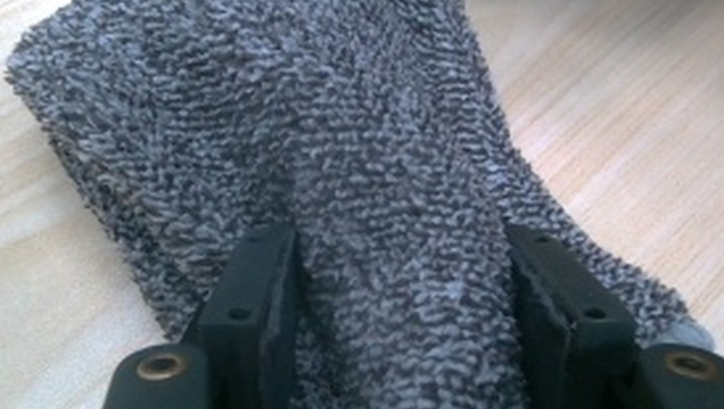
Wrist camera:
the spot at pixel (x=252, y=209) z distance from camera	3.8 in
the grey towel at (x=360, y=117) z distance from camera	3.8 in
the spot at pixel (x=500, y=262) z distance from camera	3.5 in
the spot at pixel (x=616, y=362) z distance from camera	2.8 in
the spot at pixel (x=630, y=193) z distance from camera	5.7 in
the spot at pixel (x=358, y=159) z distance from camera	3.7 in
